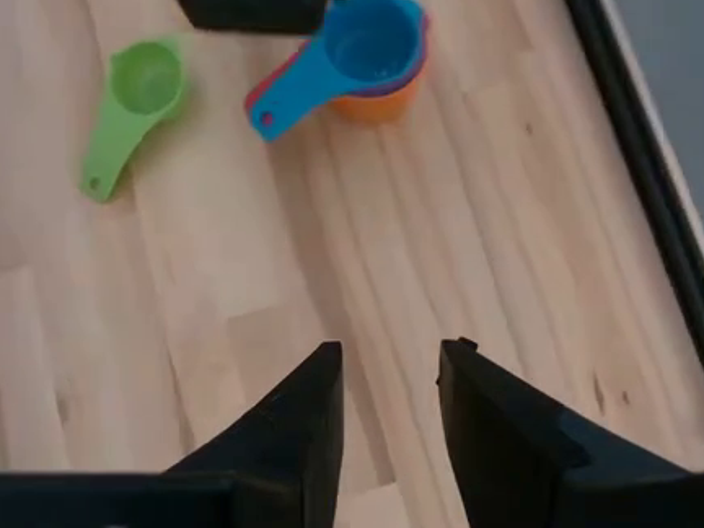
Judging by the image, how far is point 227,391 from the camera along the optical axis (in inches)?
15.64

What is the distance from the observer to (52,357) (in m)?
0.399

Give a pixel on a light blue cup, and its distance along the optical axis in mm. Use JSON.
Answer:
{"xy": [370, 48], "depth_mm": 384}

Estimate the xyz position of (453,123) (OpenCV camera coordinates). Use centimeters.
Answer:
(8.3, -11.5, 43.3)

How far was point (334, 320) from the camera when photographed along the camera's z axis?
40.7 centimetres

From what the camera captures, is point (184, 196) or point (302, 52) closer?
point (302, 52)

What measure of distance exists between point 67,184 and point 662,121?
0.484 metres

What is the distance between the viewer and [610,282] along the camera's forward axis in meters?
0.413

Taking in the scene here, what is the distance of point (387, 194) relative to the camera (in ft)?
1.388

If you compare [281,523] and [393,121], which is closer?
[281,523]

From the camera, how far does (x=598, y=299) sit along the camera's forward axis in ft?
1.350

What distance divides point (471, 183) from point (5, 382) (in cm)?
39.4

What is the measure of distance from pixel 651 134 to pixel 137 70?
16.20 inches

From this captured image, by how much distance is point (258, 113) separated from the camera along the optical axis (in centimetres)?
38.0

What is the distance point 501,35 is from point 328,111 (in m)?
0.160

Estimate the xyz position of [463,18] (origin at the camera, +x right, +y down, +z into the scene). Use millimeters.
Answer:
(94, -207, 448)

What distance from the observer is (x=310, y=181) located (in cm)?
42.4

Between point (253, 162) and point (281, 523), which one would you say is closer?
point (281, 523)
